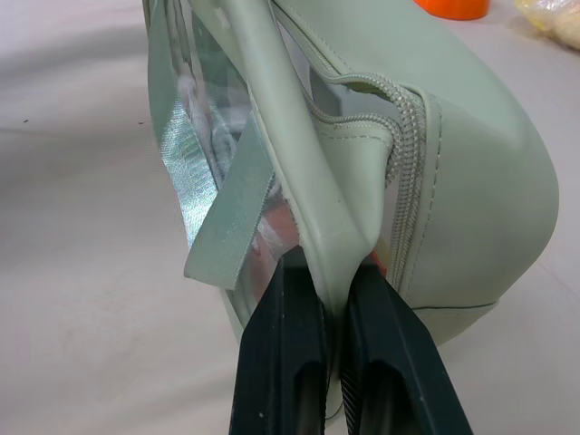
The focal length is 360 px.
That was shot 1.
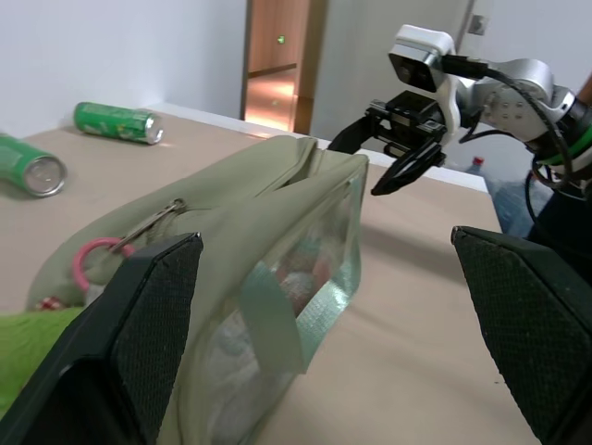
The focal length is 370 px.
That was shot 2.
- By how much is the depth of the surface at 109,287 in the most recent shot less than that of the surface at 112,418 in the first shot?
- 9.9 centimeters
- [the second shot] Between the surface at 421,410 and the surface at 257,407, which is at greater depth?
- the surface at 421,410
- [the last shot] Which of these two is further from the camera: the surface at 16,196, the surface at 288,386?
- the surface at 16,196
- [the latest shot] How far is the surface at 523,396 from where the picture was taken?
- roughly 7.3 centimeters
